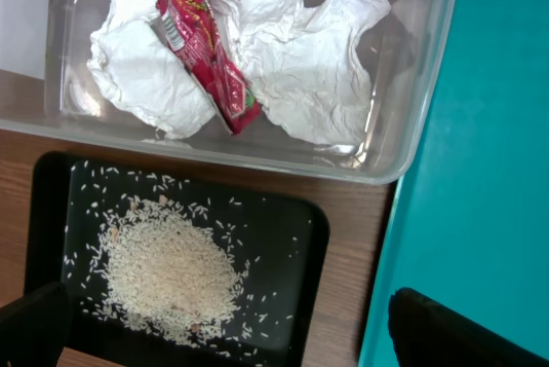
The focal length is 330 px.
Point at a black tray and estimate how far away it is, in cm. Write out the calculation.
Pixel: (279, 218)
Opposite edges: (29, 246), (313, 302)
Size in pixels = sqrt((313 - 29)^2 + (302 - 246)^2) = 289 px
Physical size ≈ 27.5 cm
Depth = focal length * physical size / size in pixels = 330 * 27.5 / 289 = 31.4 cm
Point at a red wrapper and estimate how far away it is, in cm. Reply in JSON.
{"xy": [188, 19], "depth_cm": 26.7}
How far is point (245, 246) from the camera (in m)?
0.31
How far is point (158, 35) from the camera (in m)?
0.29
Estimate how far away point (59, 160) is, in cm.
33.3
